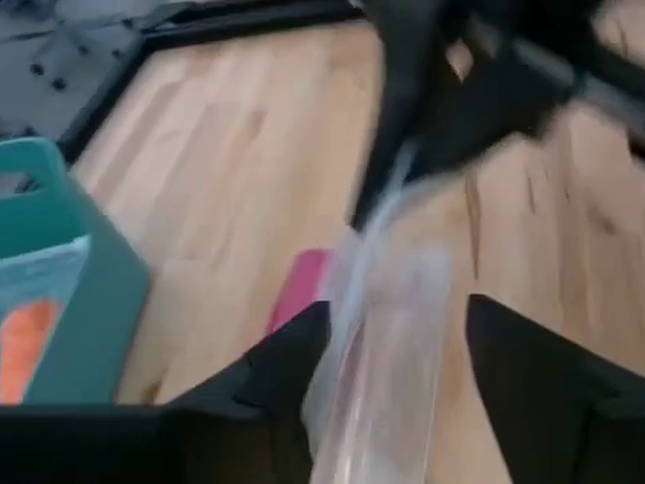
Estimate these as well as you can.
Of the surface at (183, 84) and the surface at (100, 62), the camera is closer to the surface at (183, 84).
Between the surface at (565, 383) and the surface at (137, 315), the one lying at greater depth is the surface at (137, 315).
The Euclidean distance from the surface at (565, 383) to the surface at (137, 315) measures 0.323 meters.
Straight-line distance, the surface at (544, 398) to the surface at (274, 416): 0.042 meters.
The distance from the camera to the surface at (110, 250) is 0.305 meters.
The surface at (544, 398) lies at roughly 0.066 meters from the camera.
The estimated depth of the surface at (274, 416) from the camera is 0.061 meters.
